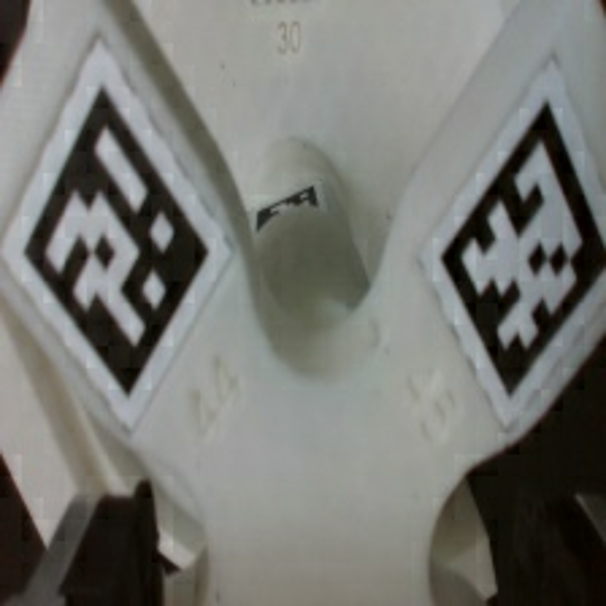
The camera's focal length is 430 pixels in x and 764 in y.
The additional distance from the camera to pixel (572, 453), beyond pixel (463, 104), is 0.15 m.
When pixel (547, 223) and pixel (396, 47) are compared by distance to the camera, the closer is pixel (547, 223).
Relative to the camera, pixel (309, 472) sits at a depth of 0.08 m.
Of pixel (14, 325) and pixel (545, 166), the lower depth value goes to pixel (545, 166).
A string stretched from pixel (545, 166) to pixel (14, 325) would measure 0.17 m.
